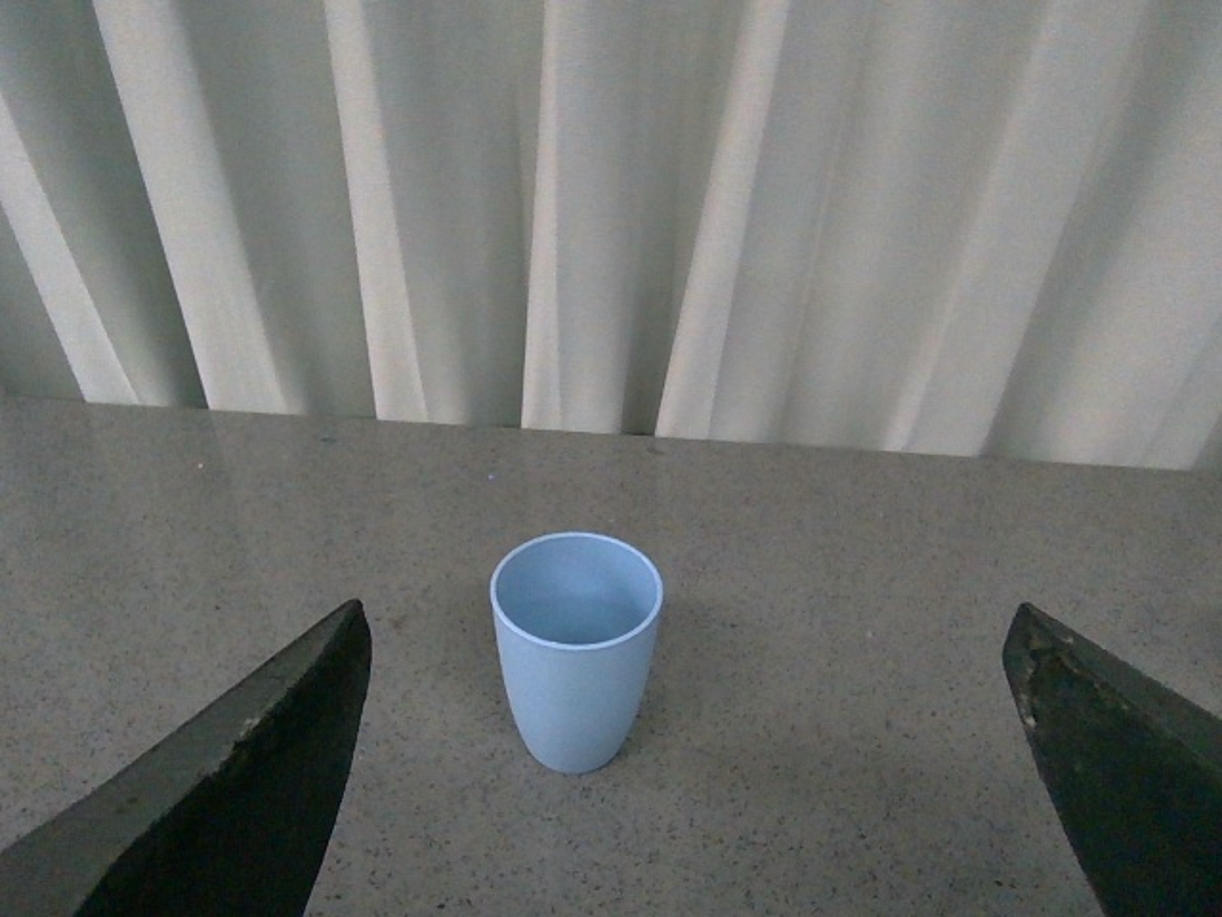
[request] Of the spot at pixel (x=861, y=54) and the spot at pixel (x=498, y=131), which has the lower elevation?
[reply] spot at pixel (x=498, y=131)
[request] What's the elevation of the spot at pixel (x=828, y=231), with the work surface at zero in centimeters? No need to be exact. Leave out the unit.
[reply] 19
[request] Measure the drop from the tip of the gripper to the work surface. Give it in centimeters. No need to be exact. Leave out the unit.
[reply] 26
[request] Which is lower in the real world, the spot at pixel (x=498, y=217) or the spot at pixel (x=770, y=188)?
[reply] spot at pixel (x=498, y=217)
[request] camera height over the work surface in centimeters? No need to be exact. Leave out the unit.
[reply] 33
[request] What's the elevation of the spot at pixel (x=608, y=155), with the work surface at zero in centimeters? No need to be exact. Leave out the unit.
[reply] 24
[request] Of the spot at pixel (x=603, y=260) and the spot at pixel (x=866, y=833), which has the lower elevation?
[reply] spot at pixel (x=866, y=833)
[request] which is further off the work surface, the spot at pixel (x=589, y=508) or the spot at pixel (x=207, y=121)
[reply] spot at pixel (x=207, y=121)
